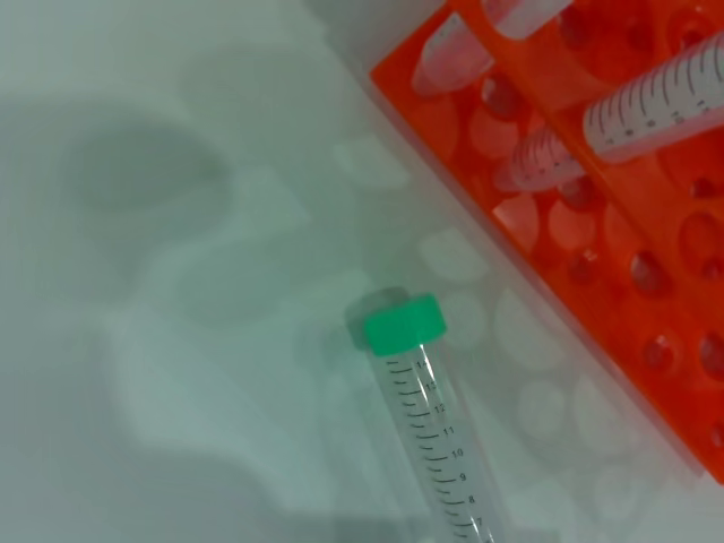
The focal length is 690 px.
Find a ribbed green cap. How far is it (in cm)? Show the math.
Location: (413, 322)
Edge pixels: (367, 340), (441, 313)
Size in pixels = √((441 − 367)² + (340 − 313)²) = 79 px
Real size ≈ 2.0 cm
Distance = focal length × real size / size in pixels = 690 × 2.0 / 79 = 17.5 cm
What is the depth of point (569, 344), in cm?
19.7
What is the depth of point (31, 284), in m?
0.15
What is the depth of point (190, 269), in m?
0.16
